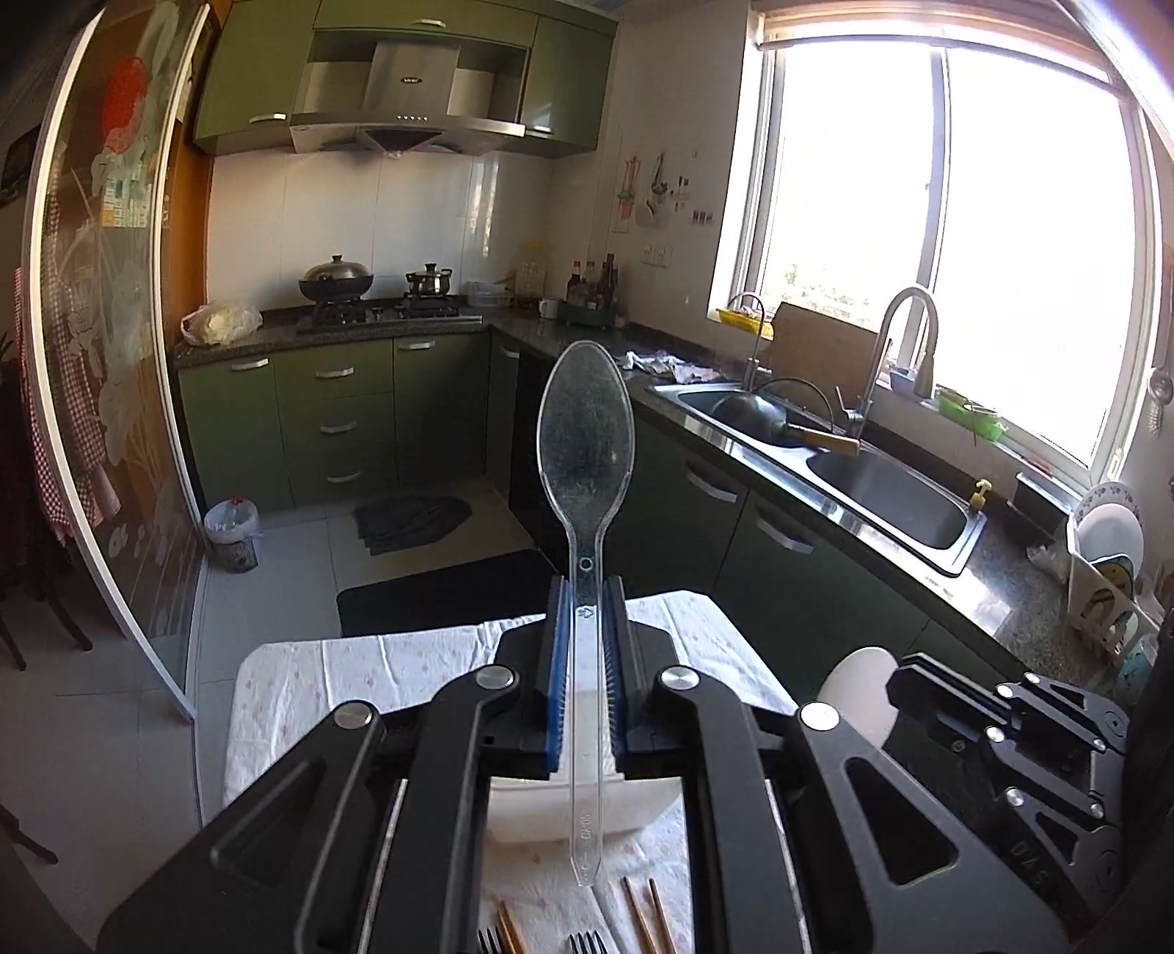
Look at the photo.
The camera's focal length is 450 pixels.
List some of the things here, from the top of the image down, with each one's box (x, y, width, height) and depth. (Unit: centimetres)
metal cooking pot: [299, 255, 74, 48], 142.0 cm
metal cooking pot: [405, 263, 48, 32], 170.1 cm
black frying pan: [299, 275, 74, 28], 142.8 cm
white plastic container: [466, 282, 47, 26], 203.7 cm
wooden cutting board: [762, 303, 114, 120], 109.6 cm
stainless steel sink: [651, 384, 334, 192], 78.2 cm
small trash bin: [203, 498, 57, 74], 129.3 cm
white plastic container: [486, 755, 195, 88], 22.0 cm

